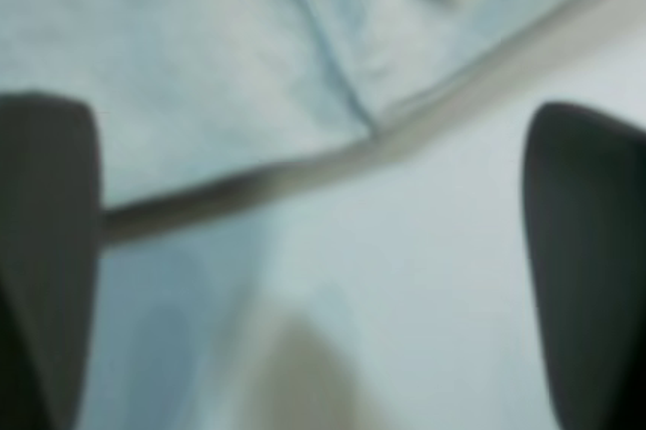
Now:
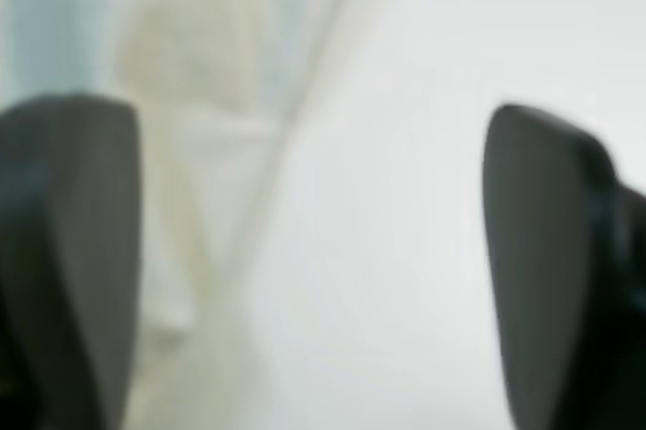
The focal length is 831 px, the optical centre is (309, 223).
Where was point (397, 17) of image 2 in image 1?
out of view
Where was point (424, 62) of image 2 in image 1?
out of view
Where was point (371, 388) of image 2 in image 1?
out of view
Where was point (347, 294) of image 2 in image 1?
out of view
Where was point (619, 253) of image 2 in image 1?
on the gripper
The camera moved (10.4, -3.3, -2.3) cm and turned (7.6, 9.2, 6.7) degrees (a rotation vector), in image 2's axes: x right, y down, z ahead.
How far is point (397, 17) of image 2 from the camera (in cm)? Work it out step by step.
Same point in image 1: out of view, so can't triangulate
Estimated depth ≈ 22.5 cm
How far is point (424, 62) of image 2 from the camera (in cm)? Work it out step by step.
Same point in image 1: out of view, so can't triangulate
Estimated depth ≈ 22.5 cm
